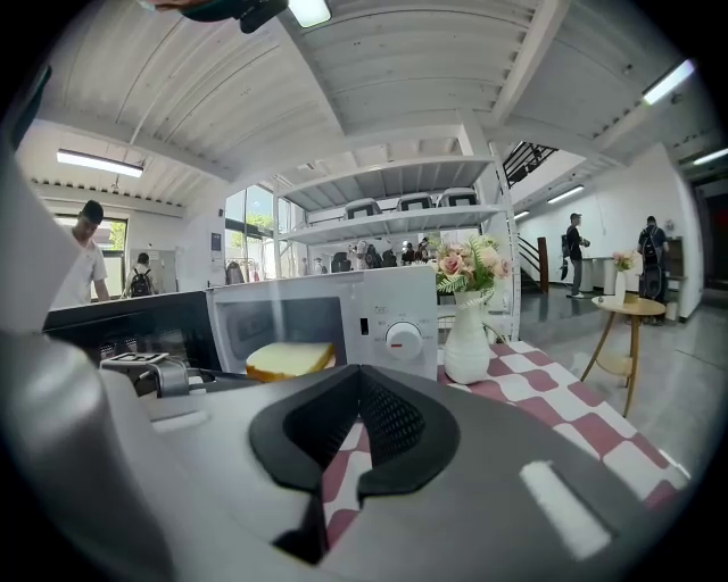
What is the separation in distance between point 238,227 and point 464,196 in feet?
17.03

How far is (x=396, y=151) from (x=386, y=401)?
4.03m

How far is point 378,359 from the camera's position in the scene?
0.20m

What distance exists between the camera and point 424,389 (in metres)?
0.07

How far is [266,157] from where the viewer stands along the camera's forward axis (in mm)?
1910

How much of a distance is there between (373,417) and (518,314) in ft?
4.97

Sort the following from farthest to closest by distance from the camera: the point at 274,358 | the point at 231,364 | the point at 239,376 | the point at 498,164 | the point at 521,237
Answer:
the point at 521,237 > the point at 498,164 > the point at 231,364 > the point at 274,358 > the point at 239,376

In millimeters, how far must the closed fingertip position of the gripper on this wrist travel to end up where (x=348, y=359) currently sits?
142

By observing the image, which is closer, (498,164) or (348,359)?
(348,359)

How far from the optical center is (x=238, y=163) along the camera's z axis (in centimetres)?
190.2

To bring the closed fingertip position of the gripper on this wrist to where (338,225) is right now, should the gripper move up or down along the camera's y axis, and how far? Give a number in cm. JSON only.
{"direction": "up", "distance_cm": 53.8}

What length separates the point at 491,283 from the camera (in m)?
0.26

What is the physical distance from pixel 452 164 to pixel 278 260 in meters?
1.69

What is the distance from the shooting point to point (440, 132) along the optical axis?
1478mm

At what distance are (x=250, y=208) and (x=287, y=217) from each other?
1139mm

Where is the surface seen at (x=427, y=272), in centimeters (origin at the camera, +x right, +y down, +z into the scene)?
(6.5, -1.4, 17.3)

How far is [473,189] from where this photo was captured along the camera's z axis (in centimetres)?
147.7

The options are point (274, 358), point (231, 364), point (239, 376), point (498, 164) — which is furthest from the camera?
point (498, 164)

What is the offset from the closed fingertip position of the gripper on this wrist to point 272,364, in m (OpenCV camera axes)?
(-0.138, 0.071, 0.132)

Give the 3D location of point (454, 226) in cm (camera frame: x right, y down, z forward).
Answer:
(90.0, -59.1, 155.4)

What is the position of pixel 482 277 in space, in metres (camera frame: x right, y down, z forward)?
(0.212, -0.014, 0.272)

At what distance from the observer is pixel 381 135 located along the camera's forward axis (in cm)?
161.4

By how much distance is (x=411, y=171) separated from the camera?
1.24 metres

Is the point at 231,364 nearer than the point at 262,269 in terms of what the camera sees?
Yes

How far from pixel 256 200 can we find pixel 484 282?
5.88 m

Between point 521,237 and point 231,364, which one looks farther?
point 521,237

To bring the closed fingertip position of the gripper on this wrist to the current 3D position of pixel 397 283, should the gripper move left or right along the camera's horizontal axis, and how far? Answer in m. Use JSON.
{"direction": "right", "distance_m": 0.042}
